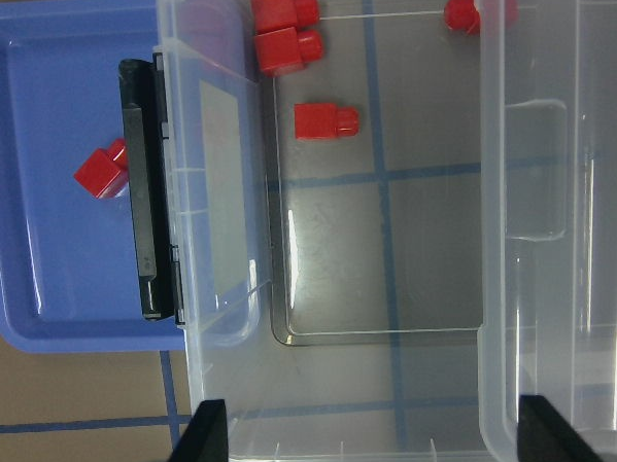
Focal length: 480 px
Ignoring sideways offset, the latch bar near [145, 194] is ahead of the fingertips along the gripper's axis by 16.7 centimeters.
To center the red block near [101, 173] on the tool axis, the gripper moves 22.8 centimeters left and 8.3 centimeters up.
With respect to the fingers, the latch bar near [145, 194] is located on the left.
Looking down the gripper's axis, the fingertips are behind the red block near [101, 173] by 29.0 centimeters.
